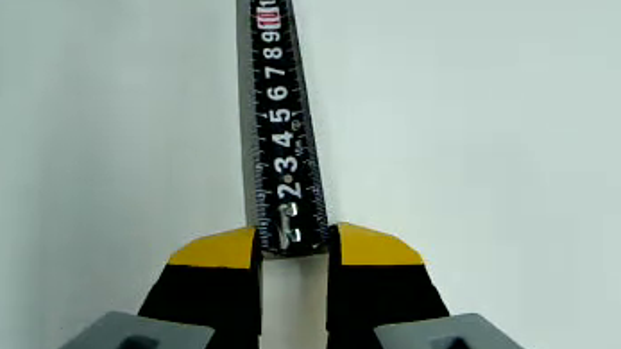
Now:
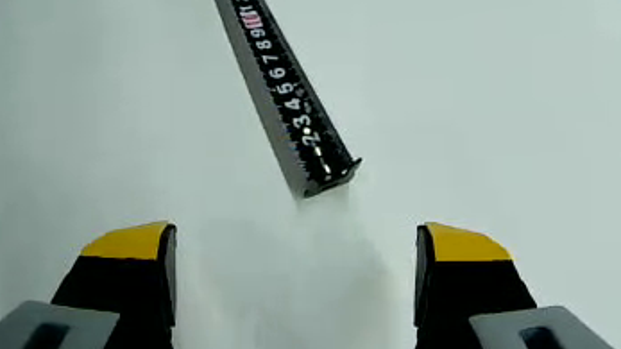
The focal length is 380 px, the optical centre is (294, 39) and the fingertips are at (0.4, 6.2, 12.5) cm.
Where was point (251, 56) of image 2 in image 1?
[251, 66]
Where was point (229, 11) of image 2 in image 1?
[245, 4]
